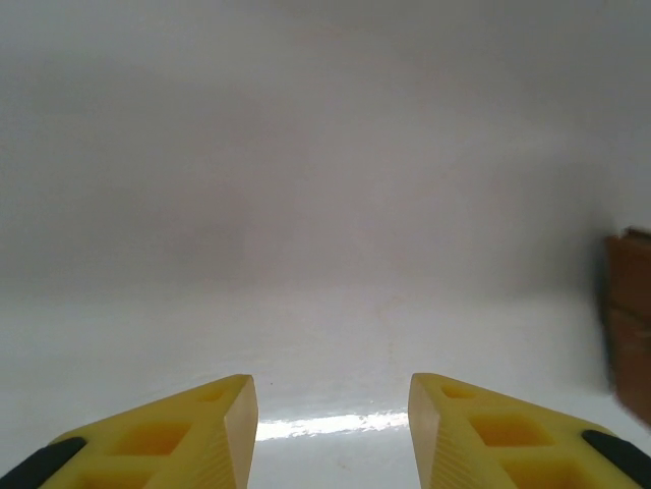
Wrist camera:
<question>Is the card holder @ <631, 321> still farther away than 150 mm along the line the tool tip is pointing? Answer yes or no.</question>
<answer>no</answer>
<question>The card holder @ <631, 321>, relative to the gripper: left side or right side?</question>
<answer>Right!</answer>
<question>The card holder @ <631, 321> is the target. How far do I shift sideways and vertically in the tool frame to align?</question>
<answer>161 mm right; 57 mm down</answer>
